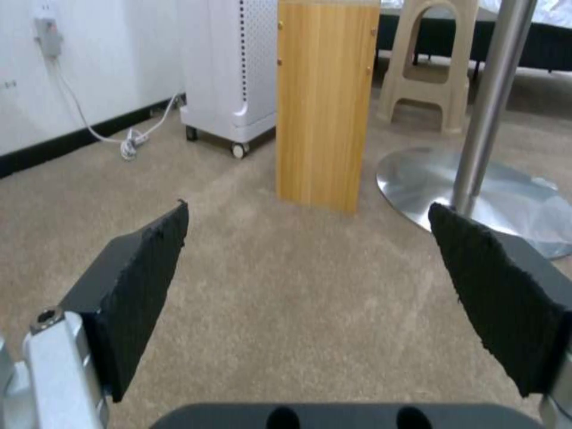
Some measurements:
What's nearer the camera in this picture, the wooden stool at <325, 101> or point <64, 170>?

The closer one is the wooden stool at <325, 101>.

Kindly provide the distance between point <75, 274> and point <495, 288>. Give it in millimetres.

~725 mm

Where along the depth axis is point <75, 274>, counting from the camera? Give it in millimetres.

Roughly 602 mm.

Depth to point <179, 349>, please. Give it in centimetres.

48.4 cm, roughly.

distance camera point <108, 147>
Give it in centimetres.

109.7 cm or so.

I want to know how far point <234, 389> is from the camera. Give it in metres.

Roughly 0.435 m from the viewpoint.

